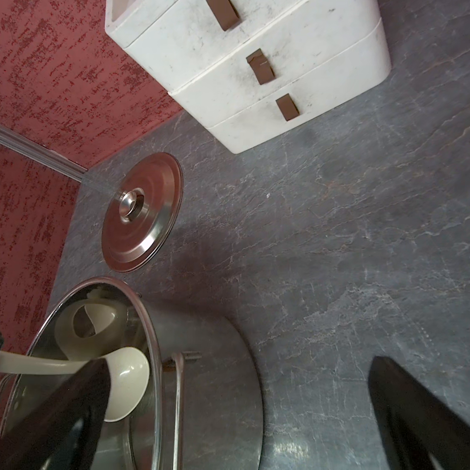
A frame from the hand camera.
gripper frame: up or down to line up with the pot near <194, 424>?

down

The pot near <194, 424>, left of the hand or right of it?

left

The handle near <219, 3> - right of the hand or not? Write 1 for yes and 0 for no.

0

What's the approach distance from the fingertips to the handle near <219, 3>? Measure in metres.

0.283 metres

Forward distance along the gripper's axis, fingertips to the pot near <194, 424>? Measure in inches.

2.9 inches

